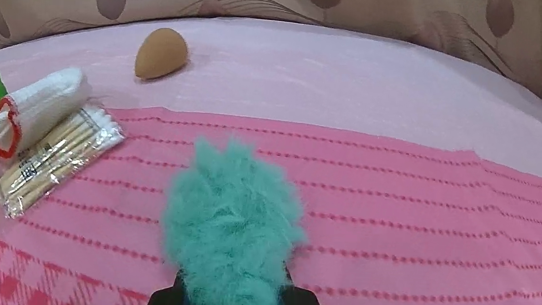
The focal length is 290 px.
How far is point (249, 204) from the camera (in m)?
0.12
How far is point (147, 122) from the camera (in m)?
0.20
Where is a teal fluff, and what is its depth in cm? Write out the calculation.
Pixel: (233, 213)
Opposite edges: (165, 244), (284, 268)
Size in the image = √((284 - 165)² + (268 - 244)²) = 121 px
Actual size ≈ 4.5 cm
Depth = focal length · actual size / size in the image = 290 · 4.5 / 121 = 10.8 cm
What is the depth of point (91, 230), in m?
0.14
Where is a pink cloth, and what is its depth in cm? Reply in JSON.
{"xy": [402, 267], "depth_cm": 12.3}
